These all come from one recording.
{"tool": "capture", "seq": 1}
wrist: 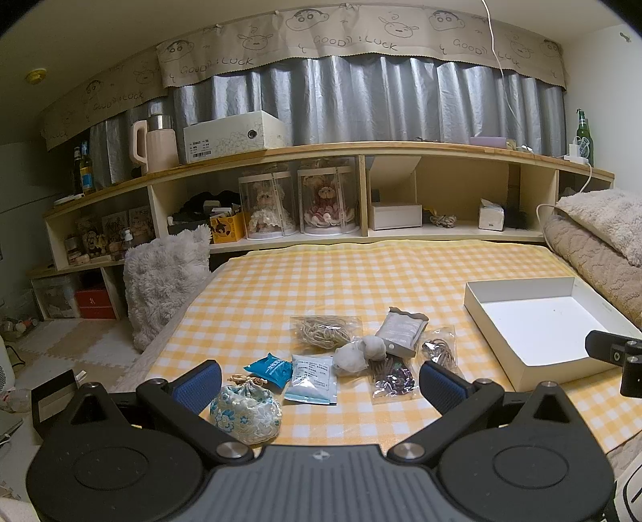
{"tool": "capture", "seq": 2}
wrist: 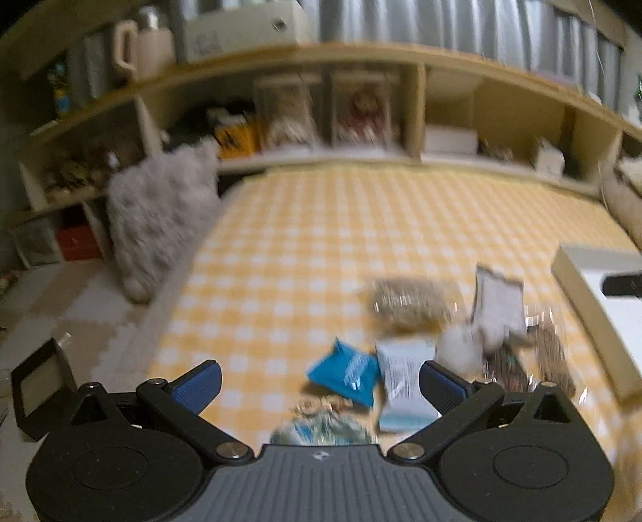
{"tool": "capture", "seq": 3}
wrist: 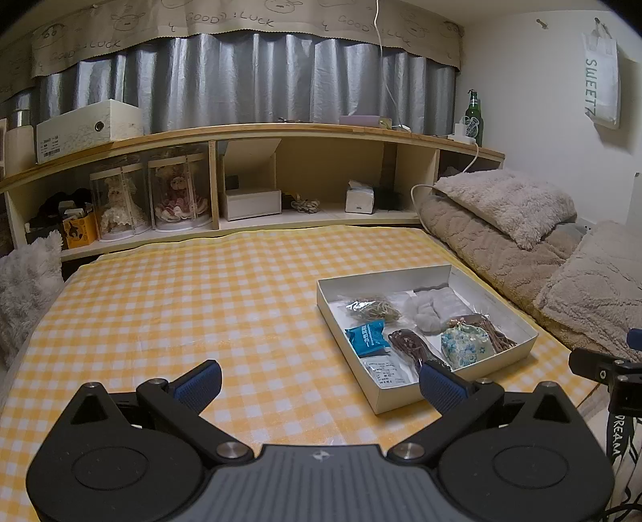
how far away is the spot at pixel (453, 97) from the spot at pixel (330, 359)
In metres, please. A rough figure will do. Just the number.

1.33

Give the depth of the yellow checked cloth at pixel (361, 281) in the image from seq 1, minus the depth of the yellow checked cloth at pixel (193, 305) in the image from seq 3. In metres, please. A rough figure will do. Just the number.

0.16

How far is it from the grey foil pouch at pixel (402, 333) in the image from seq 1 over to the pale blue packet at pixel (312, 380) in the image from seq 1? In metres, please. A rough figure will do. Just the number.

0.17

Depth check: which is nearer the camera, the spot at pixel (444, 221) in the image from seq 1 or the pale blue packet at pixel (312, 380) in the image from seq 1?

pale blue packet at pixel (312, 380) in the image from seq 1

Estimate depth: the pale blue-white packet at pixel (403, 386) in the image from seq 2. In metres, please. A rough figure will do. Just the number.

0.25

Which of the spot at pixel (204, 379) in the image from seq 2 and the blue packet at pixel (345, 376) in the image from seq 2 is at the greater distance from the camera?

blue packet at pixel (345, 376) in the image from seq 2

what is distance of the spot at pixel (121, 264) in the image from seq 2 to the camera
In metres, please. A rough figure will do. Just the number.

0.67

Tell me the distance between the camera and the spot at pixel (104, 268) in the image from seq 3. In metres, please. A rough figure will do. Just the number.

0.60

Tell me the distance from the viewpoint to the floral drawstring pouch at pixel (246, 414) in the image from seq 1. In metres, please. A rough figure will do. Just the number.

0.31

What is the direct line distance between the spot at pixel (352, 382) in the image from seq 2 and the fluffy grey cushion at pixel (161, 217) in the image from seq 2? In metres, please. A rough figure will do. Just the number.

0.59

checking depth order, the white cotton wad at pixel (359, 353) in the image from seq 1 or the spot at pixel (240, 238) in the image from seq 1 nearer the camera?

white cotton wad at pixel (359, 353) in the image from seq 1

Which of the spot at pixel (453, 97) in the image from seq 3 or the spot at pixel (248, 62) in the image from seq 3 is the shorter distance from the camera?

spot at pixel (248, 62) in the image from seq 3

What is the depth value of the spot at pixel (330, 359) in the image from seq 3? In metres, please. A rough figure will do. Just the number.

0.44

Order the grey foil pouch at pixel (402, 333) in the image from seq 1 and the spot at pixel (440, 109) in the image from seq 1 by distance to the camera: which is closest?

grey foil pouch at pixel (402, 333) in the image from seq 1

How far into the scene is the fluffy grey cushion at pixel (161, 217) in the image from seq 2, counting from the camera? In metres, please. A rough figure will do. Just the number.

0.61

